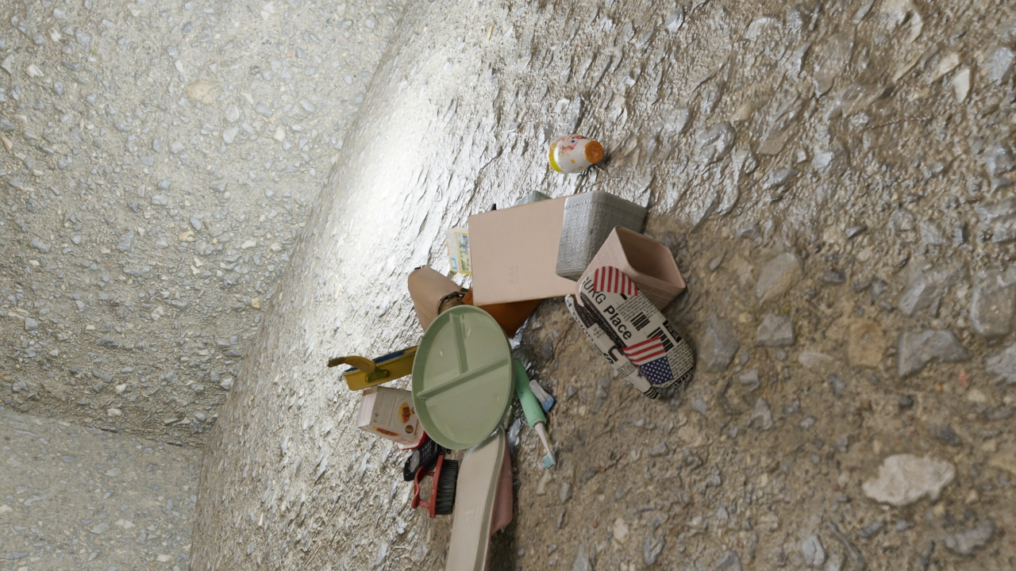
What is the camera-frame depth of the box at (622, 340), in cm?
85.9
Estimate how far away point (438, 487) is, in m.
1.125
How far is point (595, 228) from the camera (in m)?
0.968
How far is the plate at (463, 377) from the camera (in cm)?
116.3
